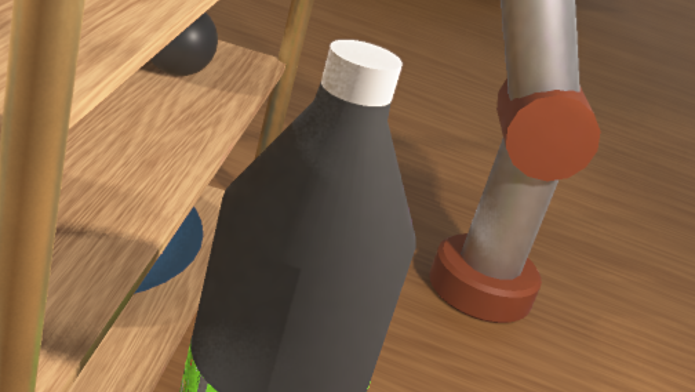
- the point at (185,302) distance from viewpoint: 69.3cm.
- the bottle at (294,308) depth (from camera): 36.8cm.
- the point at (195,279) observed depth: 72.2cm.
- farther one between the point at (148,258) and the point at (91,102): The point at (148,258).
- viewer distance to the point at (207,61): 68.7cm.
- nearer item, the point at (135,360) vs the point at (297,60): The point at (135,360).
